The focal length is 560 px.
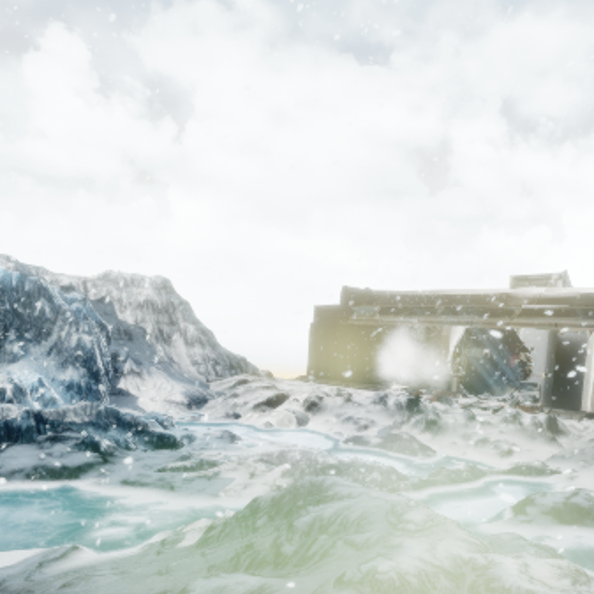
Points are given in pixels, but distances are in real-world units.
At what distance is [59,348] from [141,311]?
17.1 feet

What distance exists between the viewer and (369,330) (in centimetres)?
2538

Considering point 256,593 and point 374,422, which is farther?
point 374,422

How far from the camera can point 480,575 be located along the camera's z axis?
396 cm

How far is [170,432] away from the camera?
14.6 metres

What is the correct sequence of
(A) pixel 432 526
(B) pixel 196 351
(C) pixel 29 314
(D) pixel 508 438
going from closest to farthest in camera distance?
(A) pixel 432 526
(D) pixel 508 438
(C) pixel 29 314
(B) pixel 196 351

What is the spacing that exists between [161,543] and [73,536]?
191 cm

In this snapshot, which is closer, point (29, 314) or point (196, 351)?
point (29, 314)

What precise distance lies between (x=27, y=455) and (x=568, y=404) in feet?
52.6

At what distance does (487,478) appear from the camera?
40.6 feet

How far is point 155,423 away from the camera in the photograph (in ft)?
49.5

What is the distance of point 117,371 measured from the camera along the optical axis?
23777mm

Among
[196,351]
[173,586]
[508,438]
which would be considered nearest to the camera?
[173,586]

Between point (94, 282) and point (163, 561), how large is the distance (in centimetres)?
2426

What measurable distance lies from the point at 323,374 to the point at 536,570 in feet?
76.8

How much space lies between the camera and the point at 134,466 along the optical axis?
12.3 meters

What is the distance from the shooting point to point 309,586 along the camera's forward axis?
404 centimetres

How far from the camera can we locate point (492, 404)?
19.1 metres

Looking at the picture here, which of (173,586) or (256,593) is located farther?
(173,586)

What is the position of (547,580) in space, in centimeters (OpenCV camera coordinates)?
(193, 219, 385)

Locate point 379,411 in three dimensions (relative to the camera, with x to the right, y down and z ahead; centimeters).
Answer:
(287, 400, 1889)

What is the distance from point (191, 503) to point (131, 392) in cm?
1355

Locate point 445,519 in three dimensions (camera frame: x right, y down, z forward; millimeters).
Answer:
(1405, 2118, 4967)
